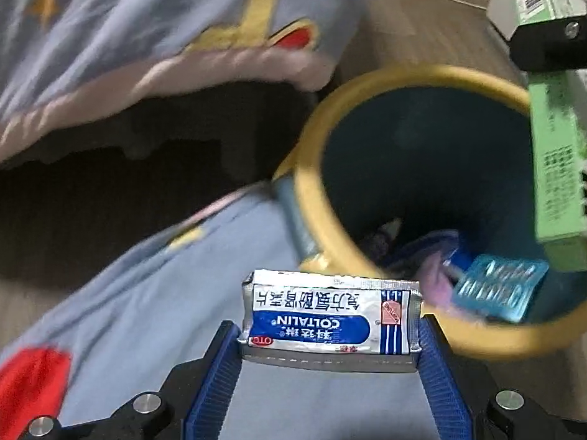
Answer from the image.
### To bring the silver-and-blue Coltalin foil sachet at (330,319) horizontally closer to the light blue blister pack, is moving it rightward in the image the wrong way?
no

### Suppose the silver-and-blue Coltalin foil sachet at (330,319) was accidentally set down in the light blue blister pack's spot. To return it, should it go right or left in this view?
left

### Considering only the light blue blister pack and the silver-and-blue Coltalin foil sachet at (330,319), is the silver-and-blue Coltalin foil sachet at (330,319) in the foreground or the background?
the foreground

